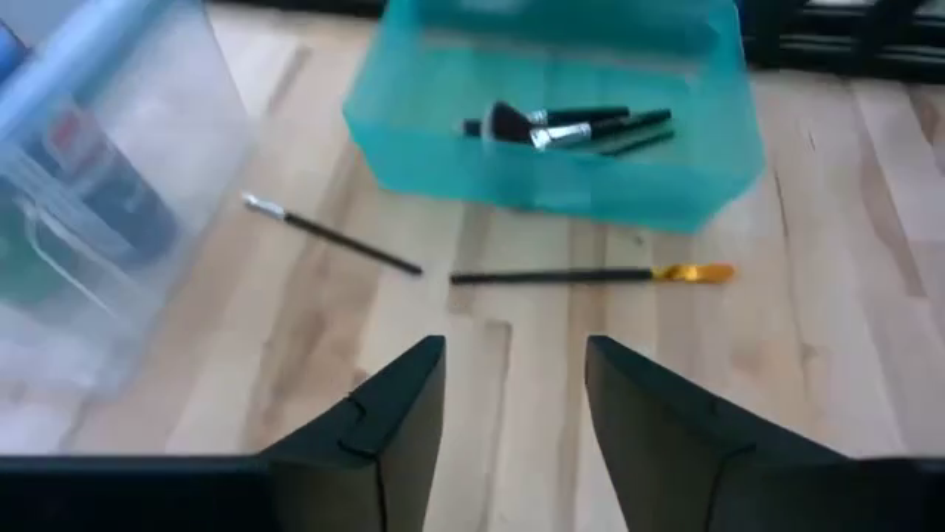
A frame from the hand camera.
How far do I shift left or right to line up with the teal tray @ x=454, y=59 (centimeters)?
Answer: 3.1 cm to the left.
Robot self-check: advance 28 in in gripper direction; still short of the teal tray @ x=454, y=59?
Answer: No.
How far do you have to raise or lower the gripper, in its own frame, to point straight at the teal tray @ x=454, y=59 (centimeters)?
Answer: 8.6 cm up.
